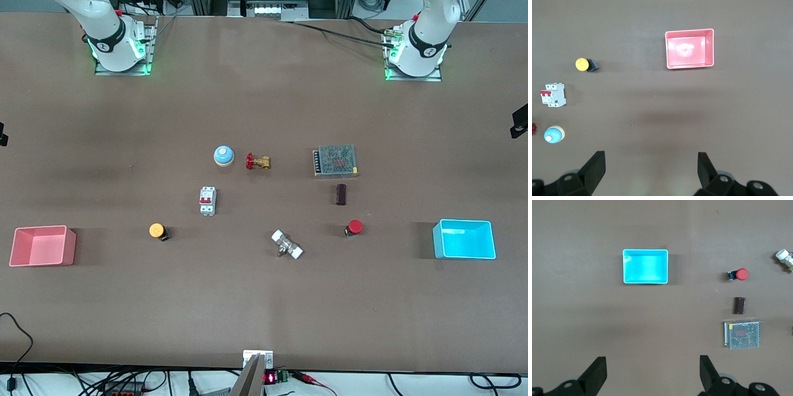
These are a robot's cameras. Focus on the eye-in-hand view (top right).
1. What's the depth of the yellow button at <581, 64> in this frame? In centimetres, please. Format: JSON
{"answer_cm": 47.2}
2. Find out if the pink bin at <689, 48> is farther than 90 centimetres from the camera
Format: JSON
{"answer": false}
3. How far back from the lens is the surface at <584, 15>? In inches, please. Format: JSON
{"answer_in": 20.3}
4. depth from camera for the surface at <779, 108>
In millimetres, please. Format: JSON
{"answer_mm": 582}
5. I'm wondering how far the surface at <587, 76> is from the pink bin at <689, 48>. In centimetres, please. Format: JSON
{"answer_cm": 36.8}
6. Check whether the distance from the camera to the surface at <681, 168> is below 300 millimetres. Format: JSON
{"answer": false}
